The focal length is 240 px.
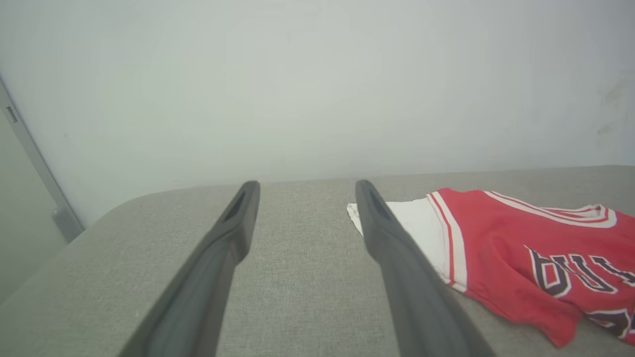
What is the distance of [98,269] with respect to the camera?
0.944ft

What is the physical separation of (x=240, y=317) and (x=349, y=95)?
0.474m

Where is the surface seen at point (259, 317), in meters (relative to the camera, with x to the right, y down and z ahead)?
(-0.050, 0.133, 0.218)

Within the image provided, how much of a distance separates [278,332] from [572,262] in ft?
0.898

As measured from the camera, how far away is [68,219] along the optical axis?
676 mm

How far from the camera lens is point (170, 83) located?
53.4 centimetres

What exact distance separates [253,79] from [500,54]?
1.787 ft

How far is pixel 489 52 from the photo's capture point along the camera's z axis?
0.509 m

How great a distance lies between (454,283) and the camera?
0.745 feet

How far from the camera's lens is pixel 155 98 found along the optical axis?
549 mm

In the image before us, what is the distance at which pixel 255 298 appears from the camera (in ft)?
0.769

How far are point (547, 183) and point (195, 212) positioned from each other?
0.583 meters

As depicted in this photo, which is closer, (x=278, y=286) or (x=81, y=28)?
(x=278, y=286)

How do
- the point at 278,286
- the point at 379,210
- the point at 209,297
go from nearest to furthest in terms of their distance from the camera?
1. the point at 209,297
2. the point at 379,210
3. the point at 278,286

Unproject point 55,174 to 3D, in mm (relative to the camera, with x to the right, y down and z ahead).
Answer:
(-713, 9, 639)

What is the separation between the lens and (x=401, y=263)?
0.067 m

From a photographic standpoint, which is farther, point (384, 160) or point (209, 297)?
point (384, 160)

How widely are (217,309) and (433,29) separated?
60.5cm

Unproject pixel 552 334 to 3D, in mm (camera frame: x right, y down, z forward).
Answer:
(189, 129, 177)

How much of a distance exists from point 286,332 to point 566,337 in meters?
0.223

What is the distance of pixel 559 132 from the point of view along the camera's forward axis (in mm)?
589

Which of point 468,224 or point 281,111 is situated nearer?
point 468,224

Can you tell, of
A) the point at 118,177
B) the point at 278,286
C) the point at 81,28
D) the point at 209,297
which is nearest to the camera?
the point at 209,297
